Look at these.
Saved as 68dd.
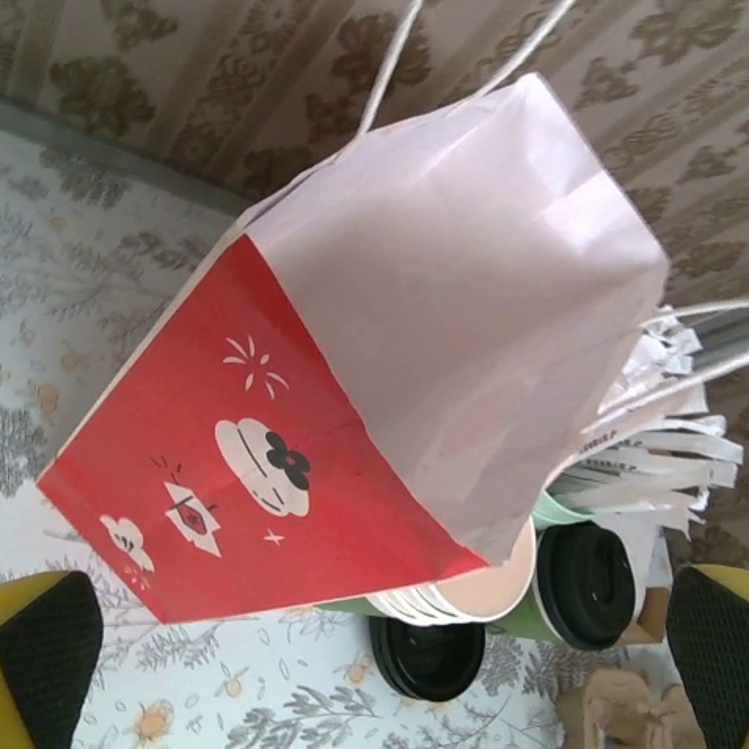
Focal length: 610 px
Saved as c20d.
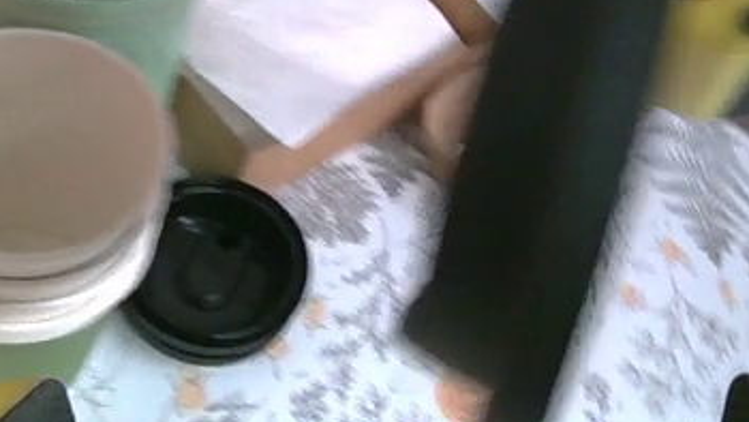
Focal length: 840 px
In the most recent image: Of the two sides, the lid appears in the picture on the left.
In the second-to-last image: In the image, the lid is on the right.
